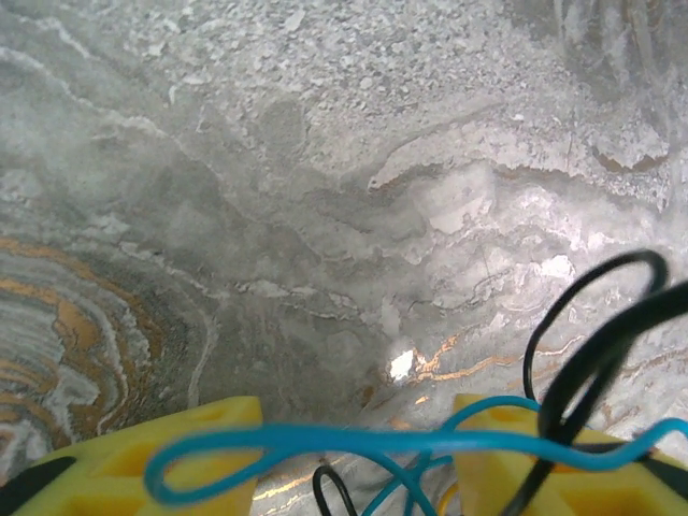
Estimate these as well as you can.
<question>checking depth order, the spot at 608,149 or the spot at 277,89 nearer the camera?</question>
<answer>The spot at 277,89</answer>
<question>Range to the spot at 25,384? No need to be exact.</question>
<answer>0.08 meters</answer>
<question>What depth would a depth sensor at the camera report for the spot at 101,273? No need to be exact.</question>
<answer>0.08 meters</answer>
